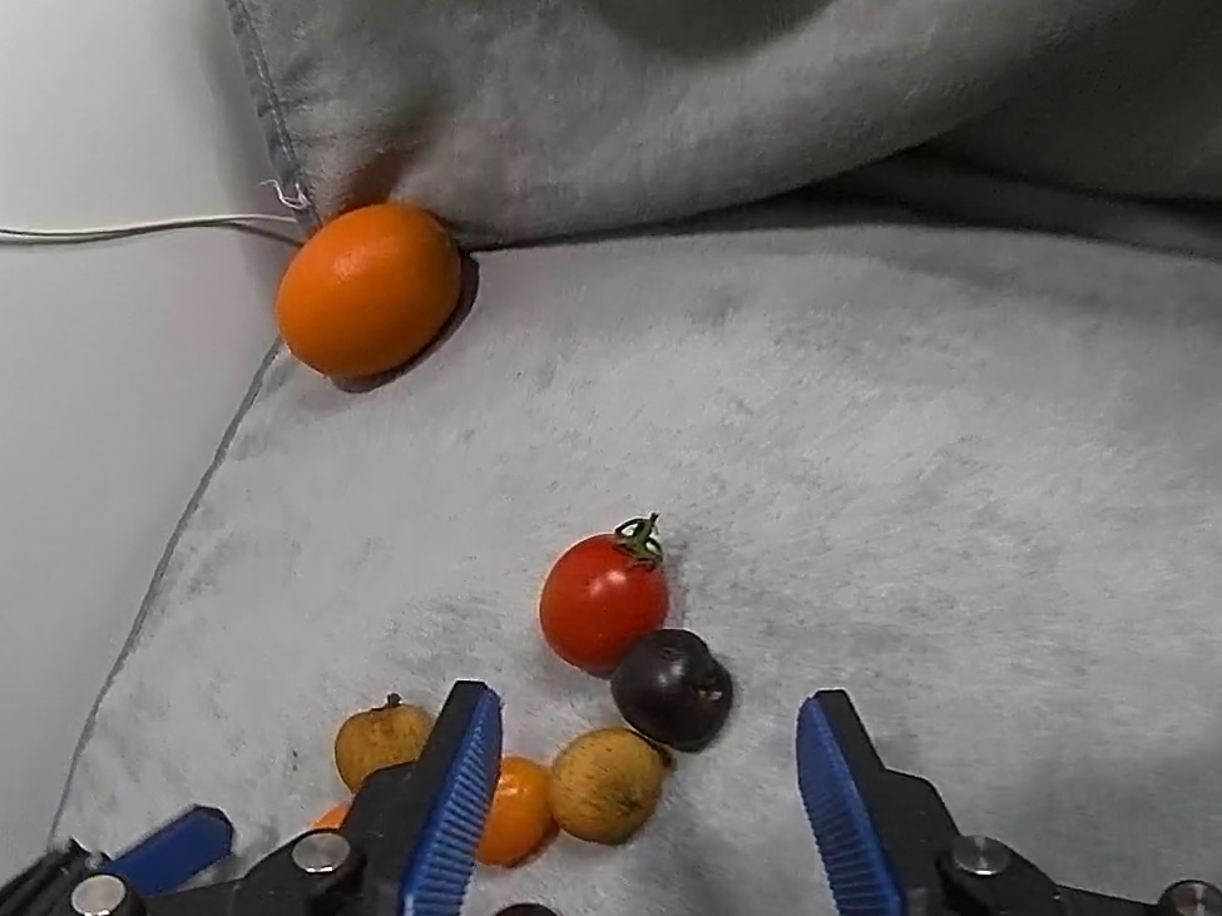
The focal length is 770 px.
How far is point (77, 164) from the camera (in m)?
0.24
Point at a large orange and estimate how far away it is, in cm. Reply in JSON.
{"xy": [372, 287], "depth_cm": 26.2}
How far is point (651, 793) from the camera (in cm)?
16.5
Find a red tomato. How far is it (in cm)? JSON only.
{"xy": [603, 598], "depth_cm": 17.7}
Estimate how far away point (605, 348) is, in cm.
24.4
